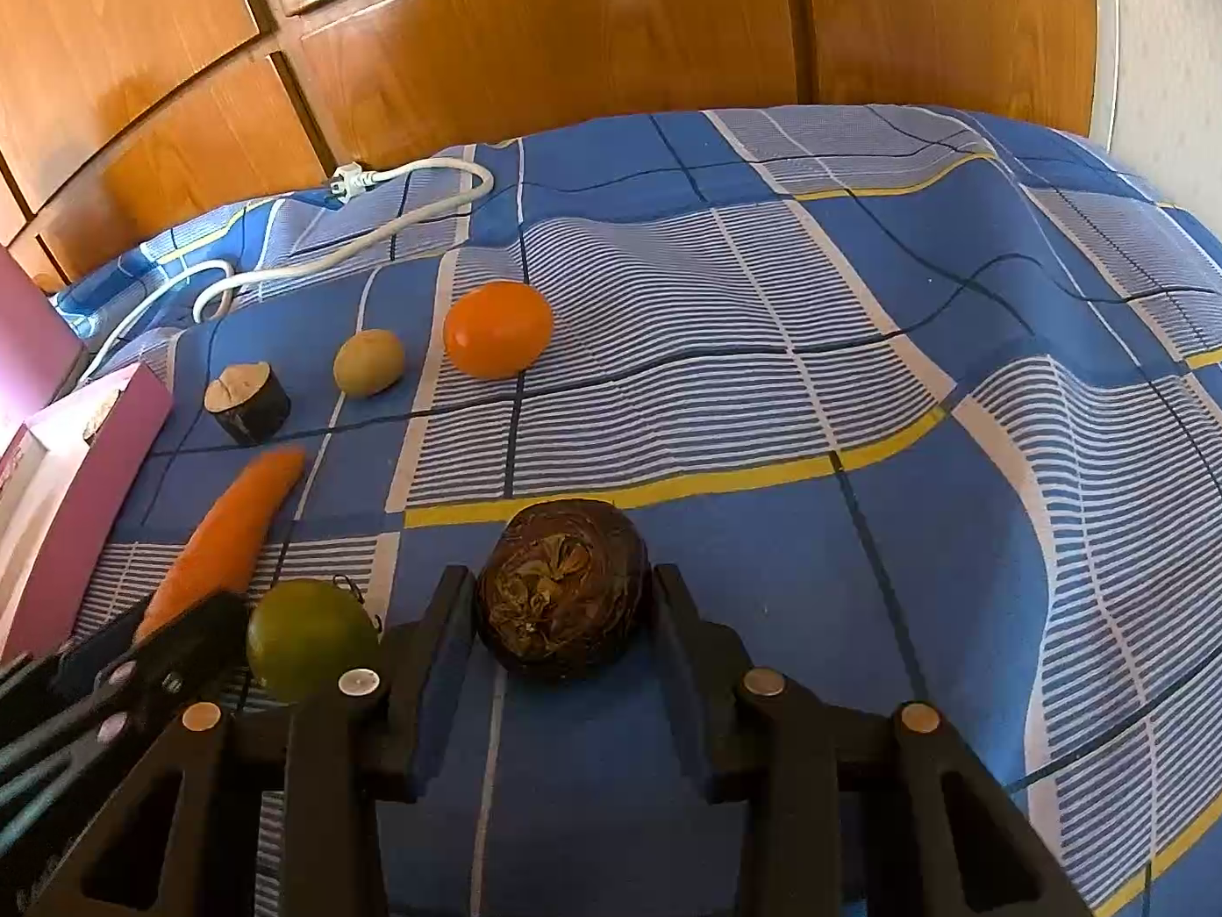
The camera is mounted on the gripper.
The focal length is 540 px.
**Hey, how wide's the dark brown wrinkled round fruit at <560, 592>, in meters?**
0.035 m

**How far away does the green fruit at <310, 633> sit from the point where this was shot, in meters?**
0.109 m

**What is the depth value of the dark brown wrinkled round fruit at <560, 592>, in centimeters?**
10.4 cm

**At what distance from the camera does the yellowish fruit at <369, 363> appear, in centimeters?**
19.4 cm

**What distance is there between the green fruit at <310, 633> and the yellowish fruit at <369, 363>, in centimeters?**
11.2 cm

